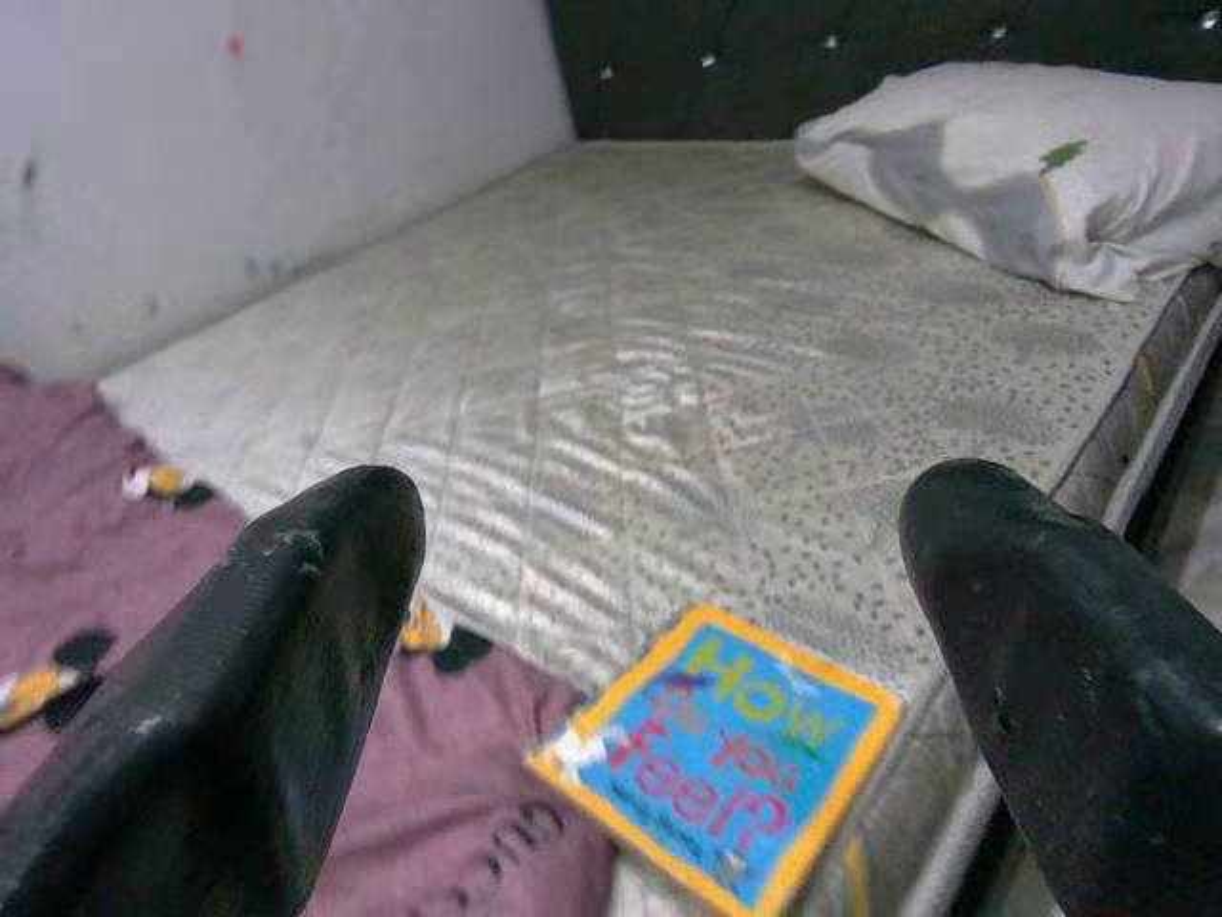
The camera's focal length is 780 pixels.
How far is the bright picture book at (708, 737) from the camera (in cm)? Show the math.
Real size ≈ 15.9 cm
Endpoints: (618, 678), (838, 824)
Size in the image = √((838 - 618)² + (824 - 678)²) = 264 px
Distance from the camera = focal length × real size / size in the image = 780 × 15.9 / 264 = 47.0 cm
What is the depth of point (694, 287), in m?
1.053
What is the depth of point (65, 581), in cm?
75.2
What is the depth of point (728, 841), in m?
0.416
